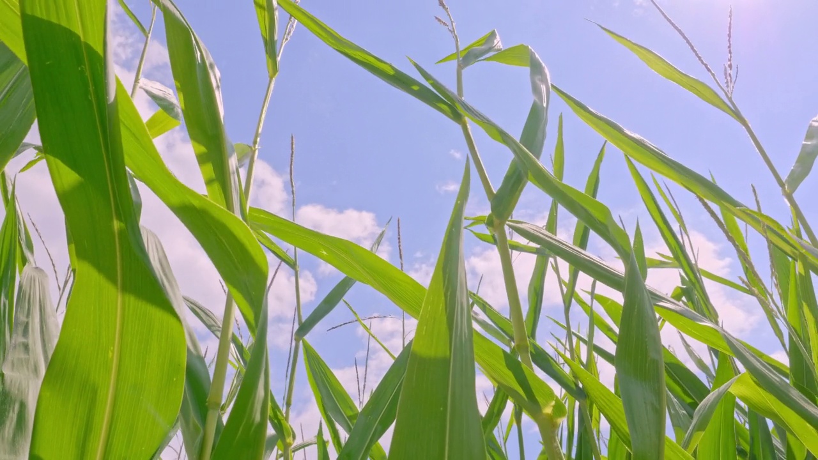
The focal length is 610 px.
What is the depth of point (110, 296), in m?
0.604
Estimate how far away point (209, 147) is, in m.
0.754
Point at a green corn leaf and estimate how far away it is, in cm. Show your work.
Location: (376, 276)
Edges: (251, 208), (580, 392)
Span in the image = sqrt((580 - 251)^2 + (392 - 208)^2) = 377 px
Actual span ≈ 53.5 cm
Distance from the camera = focal length * actual span / span in the image = 610 * 53.5 / 377 = 86.6 cm
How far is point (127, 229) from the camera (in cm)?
58.4
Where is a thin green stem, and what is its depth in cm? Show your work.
Location: (512, 296)
Edges: (499, 223), (530, 368)
Span in the image = sqrt((530 - 499)^2 + (368 - 223)^2) = 148 px
Actual span ≈ 20.6 cm
Distance from the camera = focal length * actual span / span in the image = 610 * 20.6 / 148 = 84.9 cm
